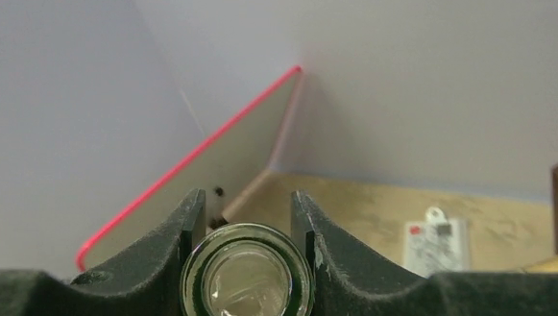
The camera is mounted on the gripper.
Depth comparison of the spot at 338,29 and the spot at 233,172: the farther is the spot at 233,172.
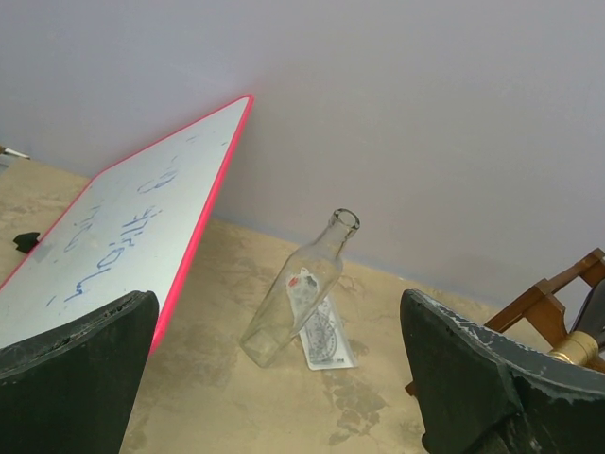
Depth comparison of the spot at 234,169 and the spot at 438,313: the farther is the spot at 234,169.
